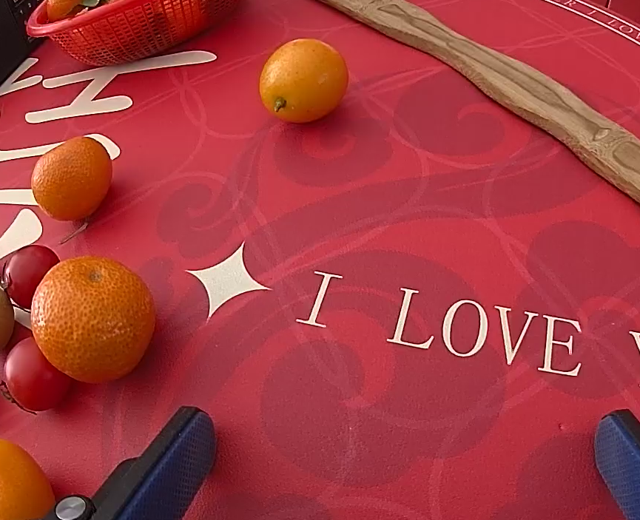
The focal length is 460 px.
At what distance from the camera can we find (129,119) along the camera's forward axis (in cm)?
21.2

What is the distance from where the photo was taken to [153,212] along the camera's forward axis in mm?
169

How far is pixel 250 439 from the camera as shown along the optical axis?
0.115m

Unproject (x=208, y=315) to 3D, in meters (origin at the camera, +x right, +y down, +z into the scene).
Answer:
(-0.035, 0.017, 0.140)

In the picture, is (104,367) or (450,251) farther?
(450,251)

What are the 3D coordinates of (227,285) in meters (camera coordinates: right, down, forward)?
(-0.030, 0.008, 0.144)

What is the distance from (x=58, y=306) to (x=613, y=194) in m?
0.187

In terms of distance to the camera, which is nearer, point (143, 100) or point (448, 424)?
point (448, 424)

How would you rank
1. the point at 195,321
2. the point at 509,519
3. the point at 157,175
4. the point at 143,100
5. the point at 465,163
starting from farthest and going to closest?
the point at 143,100
the point at 157,175
the point at 465,163
the point at 195,321
the point at 509,519

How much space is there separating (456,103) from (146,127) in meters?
0.144

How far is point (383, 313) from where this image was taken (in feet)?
0.428

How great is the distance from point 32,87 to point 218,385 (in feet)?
0.948

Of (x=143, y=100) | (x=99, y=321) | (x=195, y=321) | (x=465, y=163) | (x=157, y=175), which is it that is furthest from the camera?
(x=143, y=100)

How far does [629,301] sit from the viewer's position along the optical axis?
11.8 centimetres

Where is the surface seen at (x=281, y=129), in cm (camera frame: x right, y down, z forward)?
(-1.7, -5.4, 18.5)

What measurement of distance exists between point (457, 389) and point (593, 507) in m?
0.050

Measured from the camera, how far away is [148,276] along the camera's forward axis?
15.2 cm

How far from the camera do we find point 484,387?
113 millimetres

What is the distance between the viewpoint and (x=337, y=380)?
121 millimetres

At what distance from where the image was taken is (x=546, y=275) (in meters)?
0.129

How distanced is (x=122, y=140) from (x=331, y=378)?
0.156 meters

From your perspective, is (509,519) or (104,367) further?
(104,367)

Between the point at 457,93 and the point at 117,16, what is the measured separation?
0.181 meters
